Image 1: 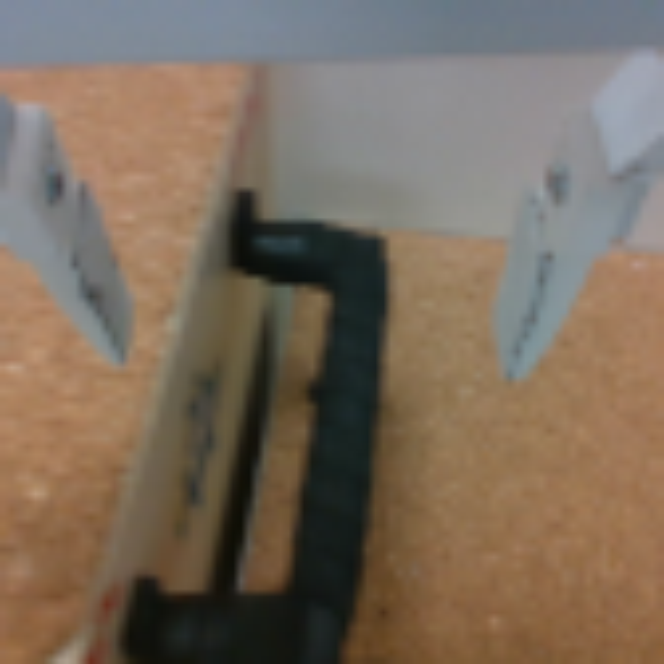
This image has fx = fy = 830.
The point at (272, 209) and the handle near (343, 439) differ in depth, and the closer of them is the handle near (343, 439).
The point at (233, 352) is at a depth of 0.459 m.
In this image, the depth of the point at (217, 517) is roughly 0.482 m.
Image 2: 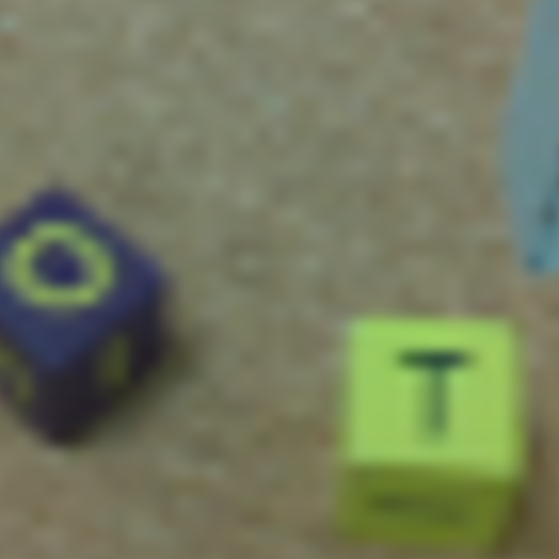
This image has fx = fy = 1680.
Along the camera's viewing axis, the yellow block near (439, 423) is 0.336 m out.
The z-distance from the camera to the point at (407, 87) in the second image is 0.428 m.
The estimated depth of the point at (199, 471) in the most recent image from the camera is 0.363 m.
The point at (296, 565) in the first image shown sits 0.318 m from the camera.
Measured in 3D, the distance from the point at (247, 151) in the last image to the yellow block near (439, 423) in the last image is 0.105 m.
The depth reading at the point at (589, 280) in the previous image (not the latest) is 0.614 m.
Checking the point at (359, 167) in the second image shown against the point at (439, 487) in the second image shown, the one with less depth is the point at (439, 487) in the second image shown.
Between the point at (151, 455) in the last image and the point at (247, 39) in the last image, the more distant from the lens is the point at (247, 39) in the last image.
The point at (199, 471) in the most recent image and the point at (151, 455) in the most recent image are 0.011 m apart.
